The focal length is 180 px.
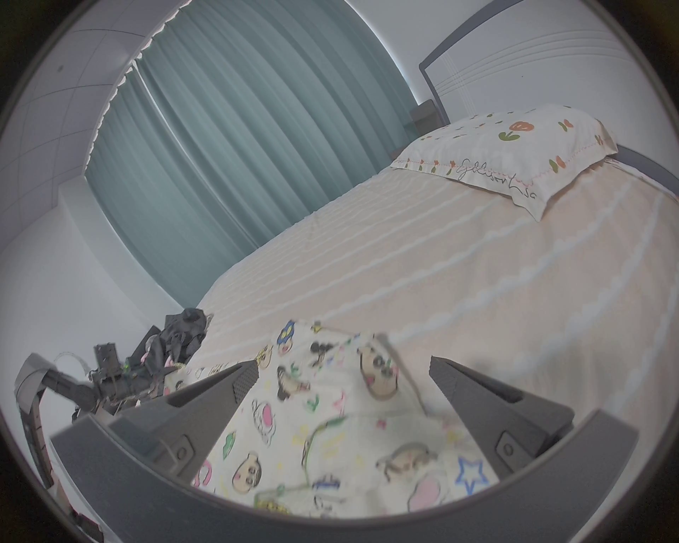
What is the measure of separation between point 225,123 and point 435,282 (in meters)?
1.65

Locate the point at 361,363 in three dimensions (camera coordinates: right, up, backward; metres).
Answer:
(0.019, -0.077, -0.144)

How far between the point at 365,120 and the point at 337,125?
20.1 centimetres

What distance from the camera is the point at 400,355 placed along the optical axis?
169 mm

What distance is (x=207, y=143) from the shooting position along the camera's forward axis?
1041 millimetres

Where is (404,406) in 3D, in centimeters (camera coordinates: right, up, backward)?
(5.0, -10.3, -11.5)

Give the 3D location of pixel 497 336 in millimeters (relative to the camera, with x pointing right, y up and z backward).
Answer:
(139, -56, -124)

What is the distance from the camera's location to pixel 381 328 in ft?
0.68

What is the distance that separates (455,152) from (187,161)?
5.960 feet

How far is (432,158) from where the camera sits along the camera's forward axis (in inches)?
18.48

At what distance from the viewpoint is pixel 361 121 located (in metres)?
1.05

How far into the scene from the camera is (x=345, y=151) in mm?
1150

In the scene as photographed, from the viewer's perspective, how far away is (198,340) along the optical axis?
1.698ft

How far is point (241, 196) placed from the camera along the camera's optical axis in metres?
1.29

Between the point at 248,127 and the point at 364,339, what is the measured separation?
154.1 centimetres

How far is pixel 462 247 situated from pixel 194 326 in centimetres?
81.2

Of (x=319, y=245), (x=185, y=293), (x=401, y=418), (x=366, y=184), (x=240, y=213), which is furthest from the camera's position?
(x=185, y=293)

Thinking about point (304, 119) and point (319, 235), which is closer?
point (319, 235)

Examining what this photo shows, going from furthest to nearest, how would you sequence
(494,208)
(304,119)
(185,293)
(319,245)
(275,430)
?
(185,293) > (304,119) > (319,245) > (494,208) > (275,430)

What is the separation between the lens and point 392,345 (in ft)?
0.60

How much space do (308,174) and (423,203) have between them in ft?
3.58

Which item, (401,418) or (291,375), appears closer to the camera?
(401,418)

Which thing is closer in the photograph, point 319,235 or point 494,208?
point 494,208
